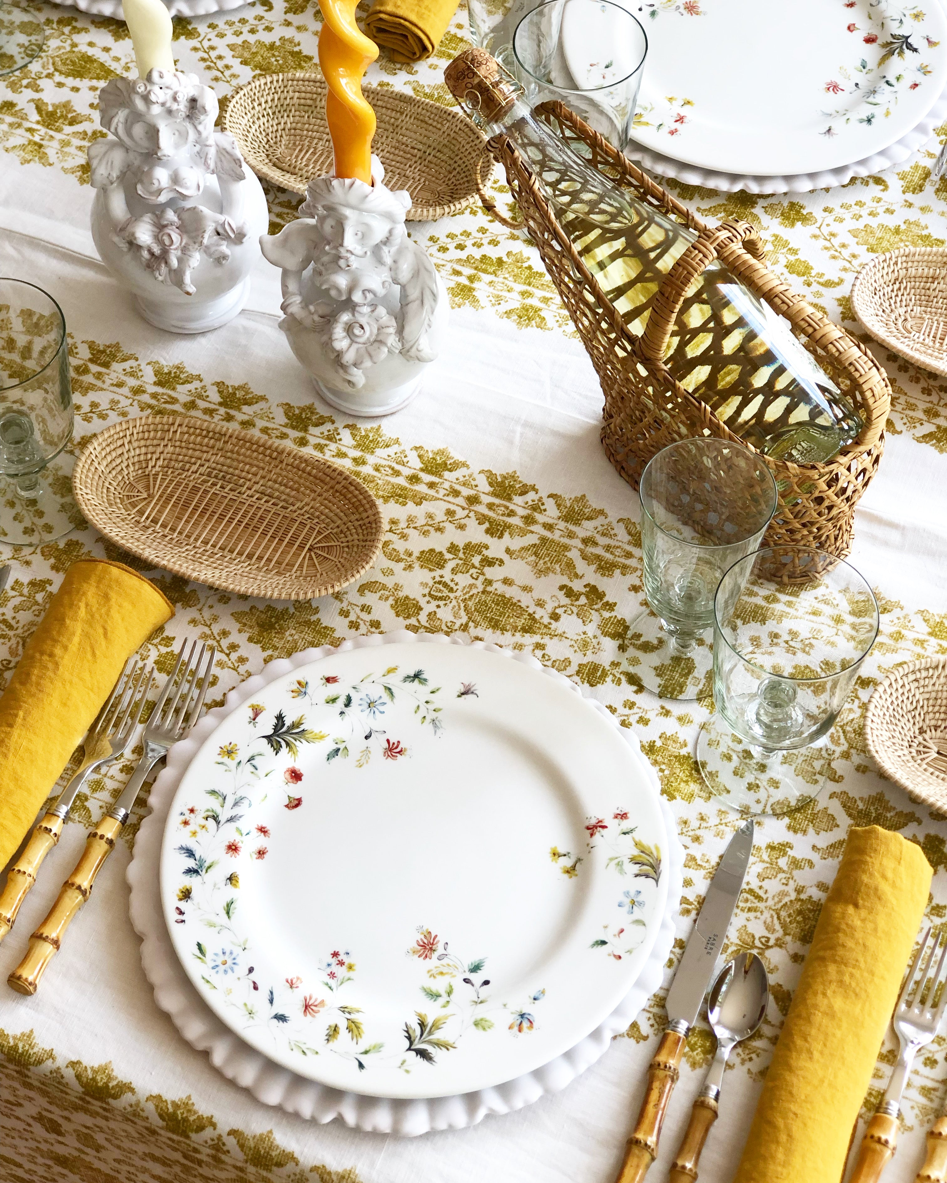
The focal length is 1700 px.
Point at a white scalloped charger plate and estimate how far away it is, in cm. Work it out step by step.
Position in the image: (317, 1092)
Opposite edges: (133, 898), (634, 1011)
Apparent size = √((634 - 133)² + (1011 - 898)²) = 514 px
True size ≈ 25.9 cm
Depth = focal length · true size / apparent size = 1700 · 25.9 / 514 = 85.7 cm
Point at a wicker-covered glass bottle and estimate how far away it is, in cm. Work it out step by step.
Position in the image: (636, 273)
Opposite edges: (455, 60), (835, 454)
Apparent size = √((835 - 455)² + (454 - 60)²) = 547 px
True size ≈ 32.5 cm
Depth = focal length · true size / apparent size = 1700 · 32.5 / 547 = 101.0 cm
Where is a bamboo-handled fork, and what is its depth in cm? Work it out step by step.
Position in the image: (114, 821)
Opposite edges: (19, 991), (211, 646)
Apparent size = √((211 - 19)² + (991 - 646)²) = 395 px
True size ≈ 21.6 cm
Depth = focal length · true size / apparent size = 1700 · 21.6 / 395 = 93.0 cm
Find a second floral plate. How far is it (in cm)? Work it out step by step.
Position in the image: (413, 870)
Opposite edges: (161, 884), (662, 855)
Apparent size = √((662 - 161)² + (884 - 855)²) = 502 px
True size ≈ 26.7 cm
Depth = focal length · true size / apparent size = 1700 · 26.7 / 502 = 90.4 cm
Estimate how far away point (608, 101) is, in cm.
117.5
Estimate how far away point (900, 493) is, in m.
1.091
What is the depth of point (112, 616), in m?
0.982
